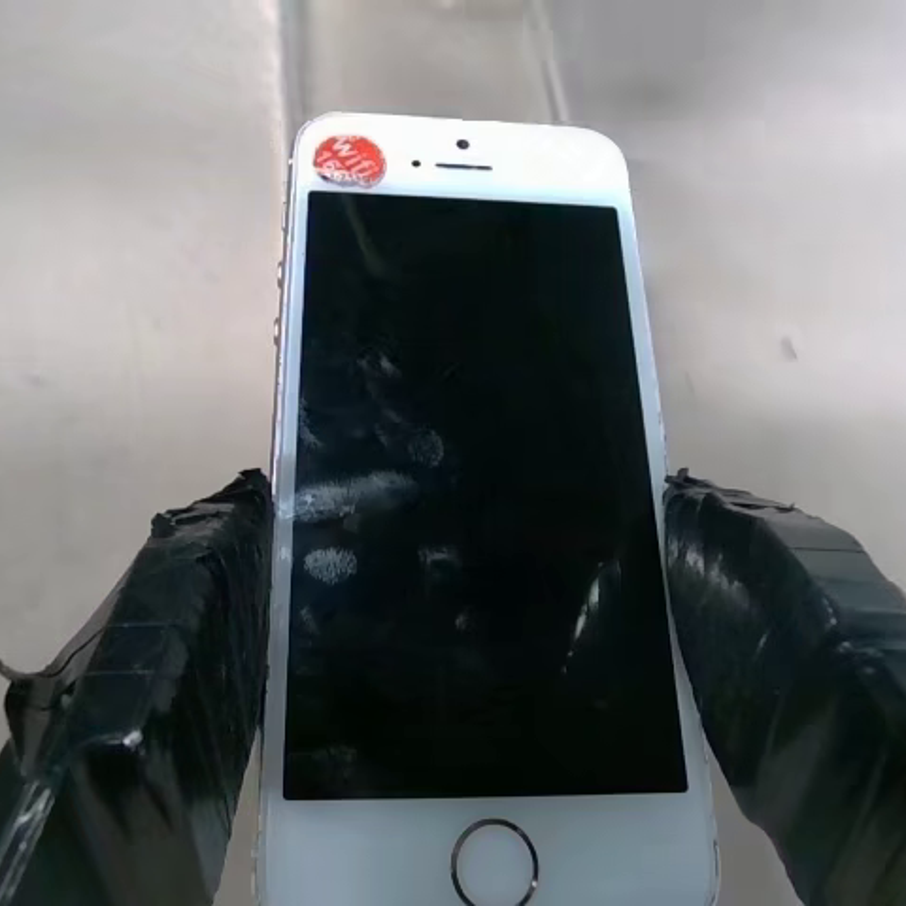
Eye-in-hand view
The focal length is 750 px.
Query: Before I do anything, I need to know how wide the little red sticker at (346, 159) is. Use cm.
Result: 1.1 cm.
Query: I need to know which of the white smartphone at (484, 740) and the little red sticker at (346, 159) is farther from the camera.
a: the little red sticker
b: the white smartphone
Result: a
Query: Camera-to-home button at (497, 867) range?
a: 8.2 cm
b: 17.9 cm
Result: a
